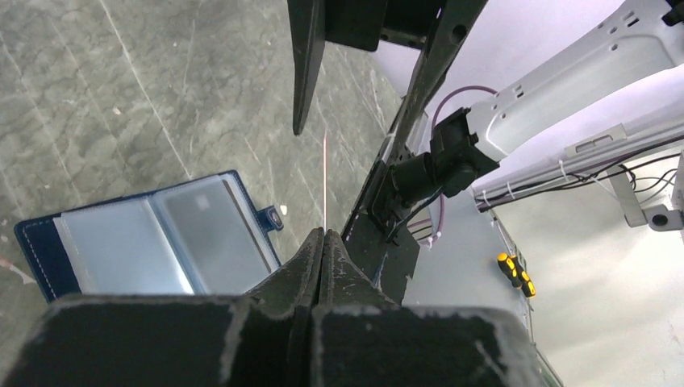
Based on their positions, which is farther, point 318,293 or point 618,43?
point 618,43

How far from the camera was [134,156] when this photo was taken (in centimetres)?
25.3

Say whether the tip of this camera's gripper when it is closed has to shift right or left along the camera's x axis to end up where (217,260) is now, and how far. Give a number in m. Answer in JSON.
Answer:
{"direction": "left", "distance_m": 0.085}

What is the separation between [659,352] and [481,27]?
1372mm

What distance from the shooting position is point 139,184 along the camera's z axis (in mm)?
249

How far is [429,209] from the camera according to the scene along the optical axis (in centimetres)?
59.0

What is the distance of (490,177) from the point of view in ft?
2.613

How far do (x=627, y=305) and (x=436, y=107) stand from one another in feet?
3.283

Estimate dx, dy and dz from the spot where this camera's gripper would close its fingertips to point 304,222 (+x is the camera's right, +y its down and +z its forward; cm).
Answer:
(-3.2, 1.1, 21.2)

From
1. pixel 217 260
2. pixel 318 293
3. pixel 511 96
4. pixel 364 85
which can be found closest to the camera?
pixel 318 293

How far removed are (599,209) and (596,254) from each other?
0.578 feet

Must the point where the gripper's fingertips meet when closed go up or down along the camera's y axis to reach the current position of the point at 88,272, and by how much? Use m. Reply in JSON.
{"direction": "down", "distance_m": 0.023}

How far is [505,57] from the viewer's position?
2.084ft

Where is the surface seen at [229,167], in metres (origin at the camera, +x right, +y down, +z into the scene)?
(-0.101, -0.026, 0.314)

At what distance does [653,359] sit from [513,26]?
1.391m

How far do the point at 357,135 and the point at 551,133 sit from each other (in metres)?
0.459

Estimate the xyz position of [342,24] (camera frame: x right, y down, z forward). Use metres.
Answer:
(0.001, -0.115, 0.233)

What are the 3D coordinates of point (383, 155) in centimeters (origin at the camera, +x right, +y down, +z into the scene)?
(6.6, -6.3, 54.2)

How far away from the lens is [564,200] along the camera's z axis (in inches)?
36.97

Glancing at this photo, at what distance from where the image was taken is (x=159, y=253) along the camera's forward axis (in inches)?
8.98

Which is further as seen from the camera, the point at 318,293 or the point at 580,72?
the point at 580,72

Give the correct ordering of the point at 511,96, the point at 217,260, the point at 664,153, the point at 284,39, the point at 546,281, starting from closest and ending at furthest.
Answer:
the point at 217,260
the point at 511,96
the point at 284,39
the point at 664,153
the point at 546,281

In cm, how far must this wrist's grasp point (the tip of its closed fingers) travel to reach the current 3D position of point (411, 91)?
10.8

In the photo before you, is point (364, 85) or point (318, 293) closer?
point (318, 293)

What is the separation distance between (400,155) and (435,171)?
0.367 feet

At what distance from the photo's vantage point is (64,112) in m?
0.229

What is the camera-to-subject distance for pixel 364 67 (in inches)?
24.01
